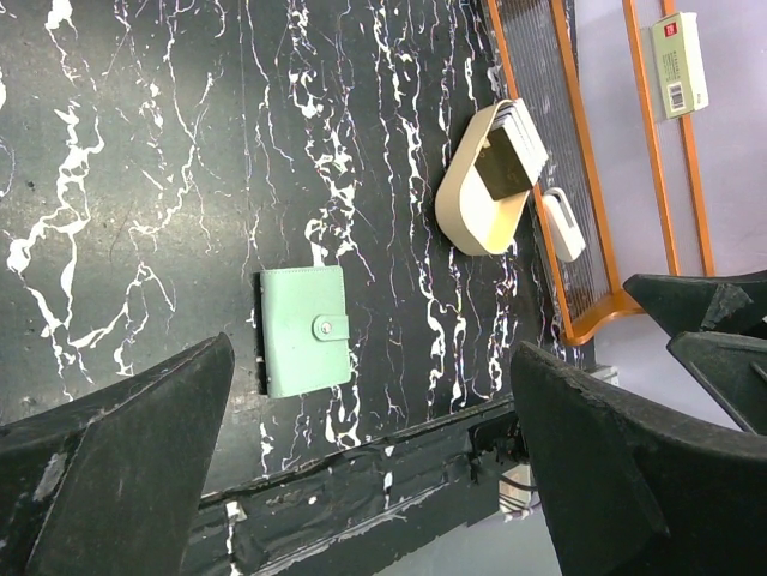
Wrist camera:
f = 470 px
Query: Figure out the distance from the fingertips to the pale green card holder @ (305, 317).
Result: My estimate: 0.25 meters.
